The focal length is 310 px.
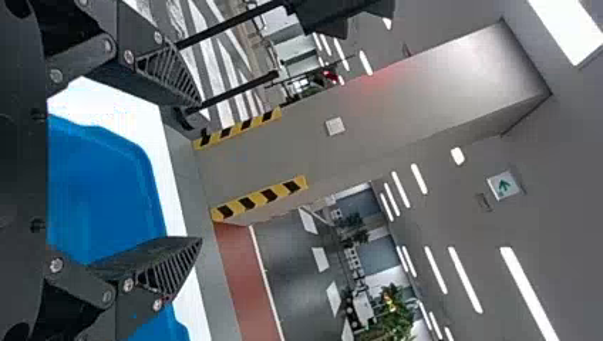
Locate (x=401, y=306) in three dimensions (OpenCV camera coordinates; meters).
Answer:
(2.705, 3.894, 8.708)

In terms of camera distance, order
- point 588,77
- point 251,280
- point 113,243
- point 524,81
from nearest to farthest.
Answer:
1. point 113,243
2. point 588,77
3. point 524,81
4. point 251,280

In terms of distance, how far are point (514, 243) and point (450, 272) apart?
358.1 centimetres

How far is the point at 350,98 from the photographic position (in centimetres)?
246.5

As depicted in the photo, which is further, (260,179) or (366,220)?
(366,220)

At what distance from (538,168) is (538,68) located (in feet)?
2.888

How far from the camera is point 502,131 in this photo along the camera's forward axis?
2824 millimetres

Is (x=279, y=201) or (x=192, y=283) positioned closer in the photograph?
(x=192, y=283)

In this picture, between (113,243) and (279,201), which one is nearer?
(113,243)

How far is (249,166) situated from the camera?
2465 millimetres

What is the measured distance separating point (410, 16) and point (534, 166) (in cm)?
244.3

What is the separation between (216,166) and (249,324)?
1317mm

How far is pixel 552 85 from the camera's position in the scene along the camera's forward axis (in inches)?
84.73

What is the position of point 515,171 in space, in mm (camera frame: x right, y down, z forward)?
(2014, 21, 2950)

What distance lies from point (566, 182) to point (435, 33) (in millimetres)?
2076

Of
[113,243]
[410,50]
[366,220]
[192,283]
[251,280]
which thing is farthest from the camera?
[366,220]

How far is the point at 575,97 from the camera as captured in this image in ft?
6.579

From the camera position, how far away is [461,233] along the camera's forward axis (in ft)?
16.796

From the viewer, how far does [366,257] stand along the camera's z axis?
35.016 feet

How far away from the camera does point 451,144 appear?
2.709m

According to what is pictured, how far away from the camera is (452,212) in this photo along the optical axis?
16.791 ft

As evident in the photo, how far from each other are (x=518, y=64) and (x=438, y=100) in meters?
0.633

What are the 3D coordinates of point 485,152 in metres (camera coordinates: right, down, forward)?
(1.971, -0.180, 3.374)
